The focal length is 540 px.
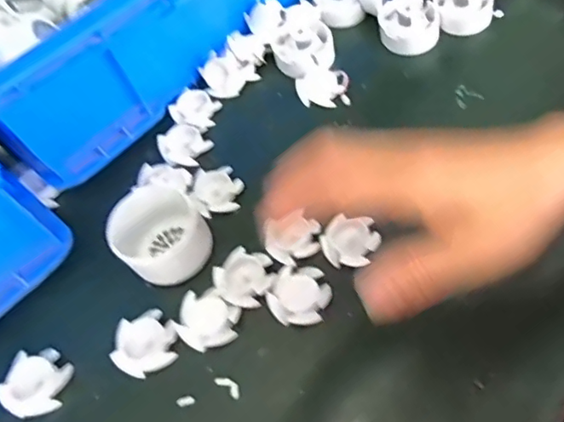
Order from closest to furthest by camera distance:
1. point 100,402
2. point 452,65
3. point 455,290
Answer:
point 455,290
point 100,402
point 452,65

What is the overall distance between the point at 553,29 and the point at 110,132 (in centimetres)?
40.4

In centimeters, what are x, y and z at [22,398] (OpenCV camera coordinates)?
(-16.2, 11.8, 39.0)

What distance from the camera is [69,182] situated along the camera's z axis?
1.513 feet

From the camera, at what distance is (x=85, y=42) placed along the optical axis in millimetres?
402

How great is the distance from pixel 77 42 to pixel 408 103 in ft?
0.845

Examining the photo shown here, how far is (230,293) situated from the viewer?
0.394 m

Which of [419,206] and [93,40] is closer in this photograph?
[419,206]

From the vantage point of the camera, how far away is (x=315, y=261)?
0.395 m

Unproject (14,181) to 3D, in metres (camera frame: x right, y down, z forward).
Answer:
(-0.209, -0.026, 0.472)

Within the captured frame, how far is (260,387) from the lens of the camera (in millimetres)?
370

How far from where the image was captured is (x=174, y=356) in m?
0.391

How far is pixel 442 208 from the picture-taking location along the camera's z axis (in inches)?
9.49

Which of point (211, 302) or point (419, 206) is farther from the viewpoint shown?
point (211, 302)

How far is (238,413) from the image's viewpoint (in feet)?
1.198

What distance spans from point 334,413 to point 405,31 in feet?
1.061

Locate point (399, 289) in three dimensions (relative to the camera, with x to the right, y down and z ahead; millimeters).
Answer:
(53, 35, 242)

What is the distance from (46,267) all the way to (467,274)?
31.0cm

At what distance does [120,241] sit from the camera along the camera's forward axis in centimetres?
39.2

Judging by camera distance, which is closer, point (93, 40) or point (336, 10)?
point (93, 40)

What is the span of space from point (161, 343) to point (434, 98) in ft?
0.940

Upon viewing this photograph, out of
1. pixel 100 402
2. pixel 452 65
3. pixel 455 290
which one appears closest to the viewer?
pixel 455 290

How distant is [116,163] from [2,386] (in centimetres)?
18.6
